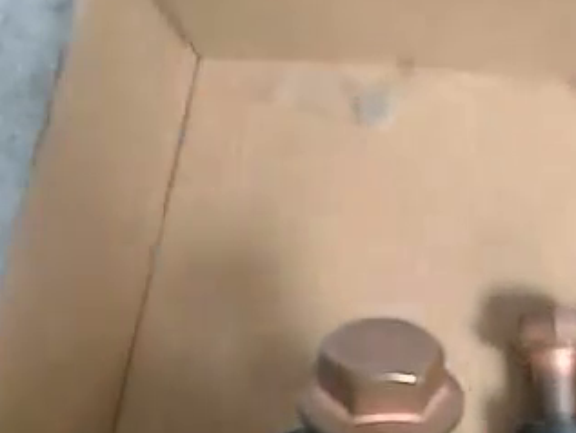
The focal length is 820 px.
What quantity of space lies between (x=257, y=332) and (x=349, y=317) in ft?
0.074

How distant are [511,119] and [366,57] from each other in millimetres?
38

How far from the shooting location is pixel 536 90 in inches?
7.78

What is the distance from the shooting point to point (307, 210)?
20.4cm

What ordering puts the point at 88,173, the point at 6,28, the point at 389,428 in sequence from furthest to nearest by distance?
the point at 6,28 > the point at 88,173 > the point at 389,428

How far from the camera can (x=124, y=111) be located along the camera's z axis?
0.192m

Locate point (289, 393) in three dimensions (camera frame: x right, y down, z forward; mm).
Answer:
(0, 41, 189)

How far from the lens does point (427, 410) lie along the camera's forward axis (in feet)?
0.338

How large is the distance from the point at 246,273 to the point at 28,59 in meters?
0.092

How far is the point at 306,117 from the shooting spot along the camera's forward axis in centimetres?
21.2

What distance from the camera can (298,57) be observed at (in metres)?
0.211

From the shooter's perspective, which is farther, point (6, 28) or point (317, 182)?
point (6, 28)

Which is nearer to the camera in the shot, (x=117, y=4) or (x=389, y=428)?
(x=389, y=428)

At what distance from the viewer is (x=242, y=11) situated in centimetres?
19.7

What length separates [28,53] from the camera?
0.246 m

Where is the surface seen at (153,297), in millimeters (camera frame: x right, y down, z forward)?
(-32, 20, 205)

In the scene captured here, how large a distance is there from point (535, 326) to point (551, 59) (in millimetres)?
63

